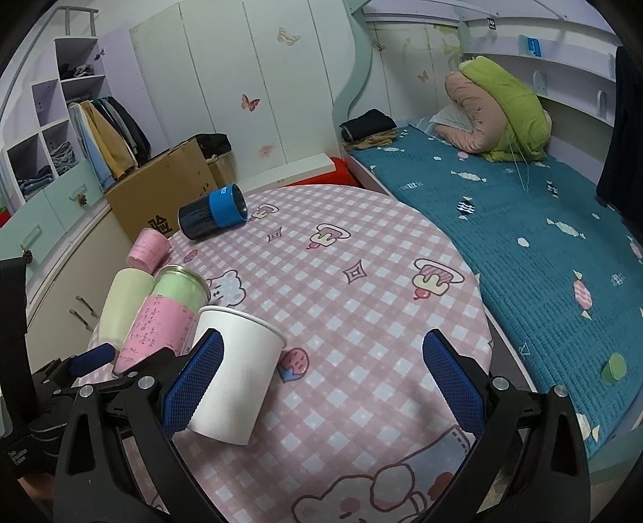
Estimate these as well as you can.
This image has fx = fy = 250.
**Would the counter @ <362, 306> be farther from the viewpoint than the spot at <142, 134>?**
nope

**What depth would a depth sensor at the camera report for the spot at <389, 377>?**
16 centimeters

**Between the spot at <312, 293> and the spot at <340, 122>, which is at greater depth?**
the spot at <340, 122>

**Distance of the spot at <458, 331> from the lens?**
17 centimeters

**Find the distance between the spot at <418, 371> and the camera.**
16 centimeters

